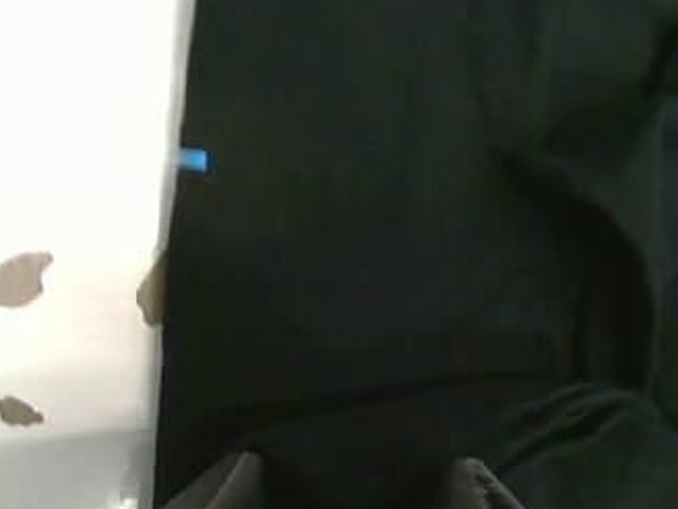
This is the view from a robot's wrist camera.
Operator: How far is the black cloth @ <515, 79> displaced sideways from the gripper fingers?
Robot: right 4.0 cm
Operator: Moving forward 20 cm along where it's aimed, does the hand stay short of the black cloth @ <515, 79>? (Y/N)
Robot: N
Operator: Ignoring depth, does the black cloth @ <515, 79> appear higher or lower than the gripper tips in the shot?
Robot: higher
